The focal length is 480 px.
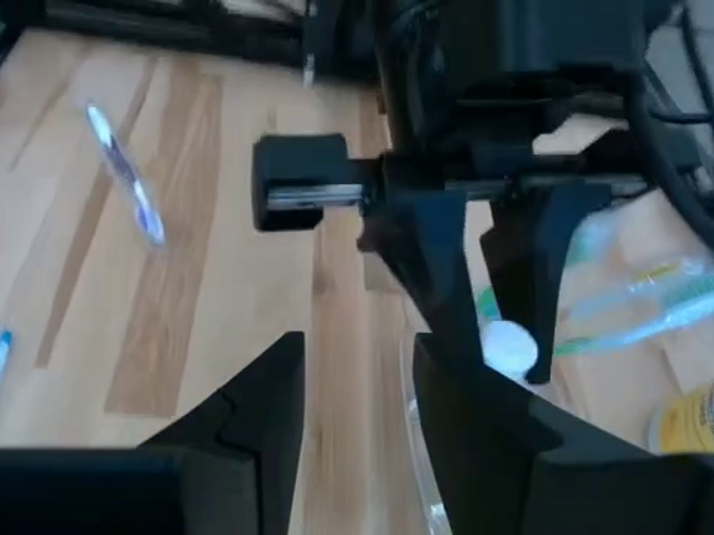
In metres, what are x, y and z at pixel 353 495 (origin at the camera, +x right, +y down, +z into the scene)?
(-0.003, 0.146, 0.308)

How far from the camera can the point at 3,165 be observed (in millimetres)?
383

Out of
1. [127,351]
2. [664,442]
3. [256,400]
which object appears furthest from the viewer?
[664,442]

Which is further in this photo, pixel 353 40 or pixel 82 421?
pixel 353 40

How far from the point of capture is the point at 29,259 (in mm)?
342

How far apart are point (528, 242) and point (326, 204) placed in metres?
0.082

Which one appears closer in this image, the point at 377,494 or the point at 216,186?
the point at 377,494

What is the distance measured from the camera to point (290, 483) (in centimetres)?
8.4

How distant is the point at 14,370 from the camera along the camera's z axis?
0.297 m

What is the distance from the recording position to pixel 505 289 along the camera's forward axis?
21.5cm

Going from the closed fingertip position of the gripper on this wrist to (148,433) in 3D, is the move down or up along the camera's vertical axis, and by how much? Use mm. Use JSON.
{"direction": "down", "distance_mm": 88}

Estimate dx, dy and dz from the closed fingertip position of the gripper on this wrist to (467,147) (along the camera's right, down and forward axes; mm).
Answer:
(42, -66, 84)

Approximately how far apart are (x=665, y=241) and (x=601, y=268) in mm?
97

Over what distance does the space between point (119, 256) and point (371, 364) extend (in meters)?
0.212

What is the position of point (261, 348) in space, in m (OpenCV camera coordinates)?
(-0.071, 0.059, 0.349)

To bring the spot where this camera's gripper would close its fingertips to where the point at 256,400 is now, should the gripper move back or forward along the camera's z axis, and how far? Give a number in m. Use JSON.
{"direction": "back", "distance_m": 0.039}

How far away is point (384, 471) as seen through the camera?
32.1cm

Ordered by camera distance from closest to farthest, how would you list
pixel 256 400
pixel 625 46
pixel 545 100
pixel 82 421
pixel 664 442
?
1. pixel 256 400
2. pixel 625 46
3. pixel 545 100
4. pixel 82 421
5. pixel 664 442

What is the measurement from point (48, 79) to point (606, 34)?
1.641 ft

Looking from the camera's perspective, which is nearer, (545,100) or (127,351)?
(545,100)

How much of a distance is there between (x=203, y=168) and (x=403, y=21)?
0.280 m

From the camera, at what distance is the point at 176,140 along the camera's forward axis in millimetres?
446

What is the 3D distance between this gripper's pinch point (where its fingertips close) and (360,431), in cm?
24.2

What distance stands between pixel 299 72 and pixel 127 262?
30.7 centimetres

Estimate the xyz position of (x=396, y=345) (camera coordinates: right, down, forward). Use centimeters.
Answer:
(2.9, 6.0, 37.7)

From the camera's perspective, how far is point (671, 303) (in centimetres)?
23.6

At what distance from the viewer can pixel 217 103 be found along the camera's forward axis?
19.17 inches
